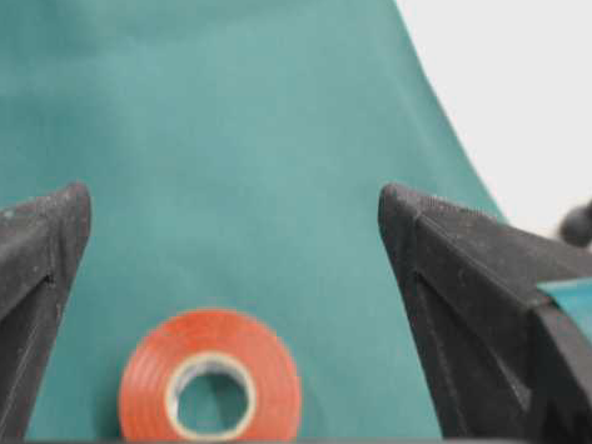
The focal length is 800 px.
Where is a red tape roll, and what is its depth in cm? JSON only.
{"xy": [199, 342], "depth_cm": 34.4}
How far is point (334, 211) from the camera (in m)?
0.393
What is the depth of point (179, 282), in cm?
37.7
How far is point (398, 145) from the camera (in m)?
0.410
